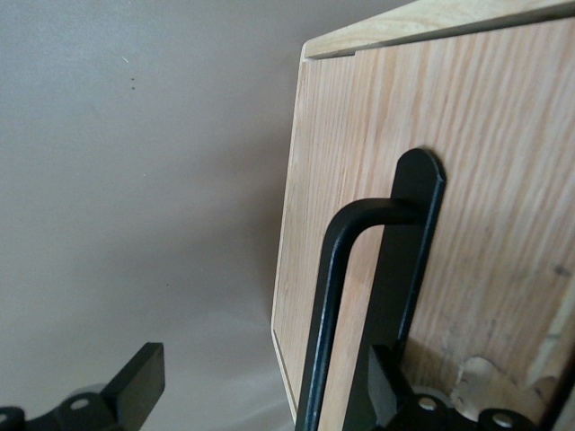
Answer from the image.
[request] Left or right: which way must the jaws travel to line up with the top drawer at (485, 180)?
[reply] right
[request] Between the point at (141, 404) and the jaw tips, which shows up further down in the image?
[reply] the point at (141, 404)
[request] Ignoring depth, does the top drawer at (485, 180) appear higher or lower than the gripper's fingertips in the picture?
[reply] higher
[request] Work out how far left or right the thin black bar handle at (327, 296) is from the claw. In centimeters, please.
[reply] right: 2.6
